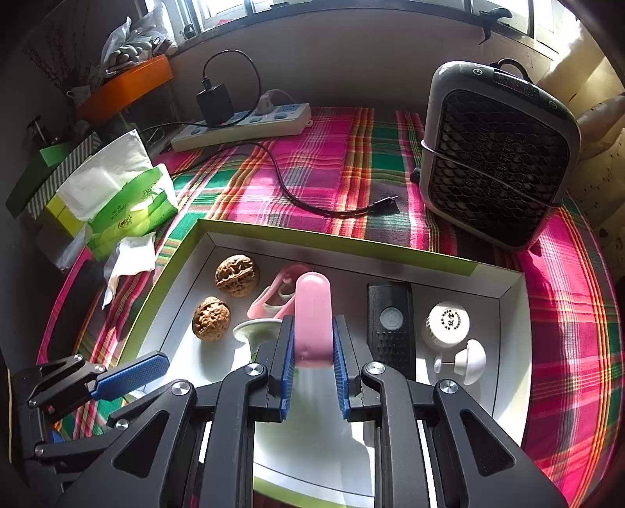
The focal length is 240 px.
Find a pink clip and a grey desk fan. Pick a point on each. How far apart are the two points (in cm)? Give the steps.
Pink clip: at (313, 302), depth ≈ 11.3 cm
Grey desk fan: at (500, 143), depth ≈ 10.1 cm
Gap in the image plane ≈ 14.9 cm
Depth gap = 11.3 − 10.1 = 1.2 cm
Total distance = √(gap in the image plane² + depth gap²) = √(14.9² + 1.2²) = 14.9 cm
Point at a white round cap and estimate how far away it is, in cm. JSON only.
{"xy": [445, 327], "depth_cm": 11.6}
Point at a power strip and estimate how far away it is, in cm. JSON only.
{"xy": [287, 120], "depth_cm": 29.0}
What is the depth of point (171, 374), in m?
0.139
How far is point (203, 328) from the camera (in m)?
0.135
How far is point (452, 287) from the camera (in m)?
0.141
